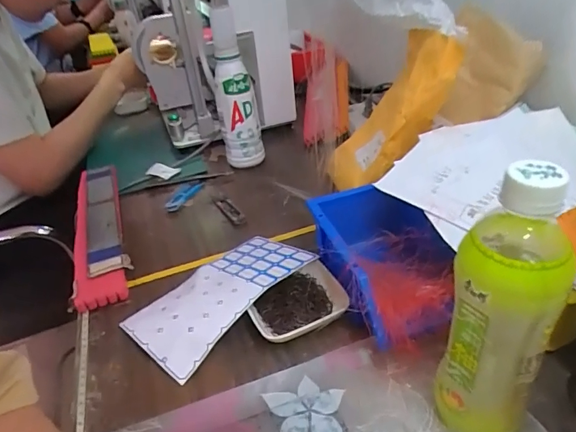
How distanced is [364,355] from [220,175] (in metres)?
0.436

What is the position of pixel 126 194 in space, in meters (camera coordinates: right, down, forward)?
(-0.277, -0.037, 0.732)

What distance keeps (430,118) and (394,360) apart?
30.9 centimetres

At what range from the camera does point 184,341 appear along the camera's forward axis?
0.416 metres

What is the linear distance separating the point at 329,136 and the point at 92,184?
427 mm

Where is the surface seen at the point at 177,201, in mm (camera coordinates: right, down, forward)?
(-170, -22, 657)

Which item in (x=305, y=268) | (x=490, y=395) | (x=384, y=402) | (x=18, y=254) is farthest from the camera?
(x=18, y=254)

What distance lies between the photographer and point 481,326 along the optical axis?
26.1 centimetres

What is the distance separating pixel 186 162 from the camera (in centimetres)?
78.4

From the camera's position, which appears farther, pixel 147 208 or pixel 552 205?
pixel 147 208

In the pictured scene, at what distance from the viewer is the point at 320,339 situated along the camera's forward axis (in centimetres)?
41.7

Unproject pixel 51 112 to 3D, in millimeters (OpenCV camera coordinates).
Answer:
(-571, -250, 1035)

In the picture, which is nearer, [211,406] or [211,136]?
[211,406]

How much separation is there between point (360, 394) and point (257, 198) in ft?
1.182

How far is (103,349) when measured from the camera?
1.442 feet

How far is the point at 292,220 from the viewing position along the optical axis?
622 millimetres

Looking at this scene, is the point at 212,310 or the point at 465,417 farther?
the point at 212,310

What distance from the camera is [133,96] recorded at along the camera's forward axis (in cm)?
103.6

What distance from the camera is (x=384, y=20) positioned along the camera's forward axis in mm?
500

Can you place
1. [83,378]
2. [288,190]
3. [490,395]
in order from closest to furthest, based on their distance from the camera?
[490,395] → [83,378] → [288,190]

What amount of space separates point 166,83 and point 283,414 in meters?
0.697

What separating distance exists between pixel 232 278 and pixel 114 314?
13.6 cm

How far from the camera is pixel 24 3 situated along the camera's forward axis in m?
0.790
